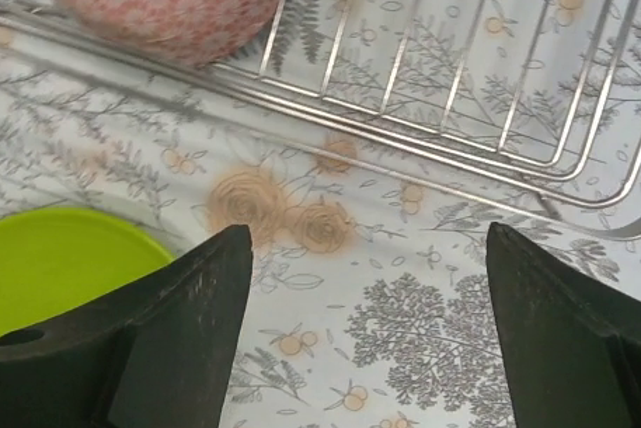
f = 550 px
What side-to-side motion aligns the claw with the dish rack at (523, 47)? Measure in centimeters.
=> right 7.9 cm
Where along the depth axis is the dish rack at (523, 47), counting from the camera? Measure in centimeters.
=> ~28.8 cm
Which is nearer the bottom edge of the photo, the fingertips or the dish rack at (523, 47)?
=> the fingertips
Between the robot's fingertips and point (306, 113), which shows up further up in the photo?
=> point (306, 113)
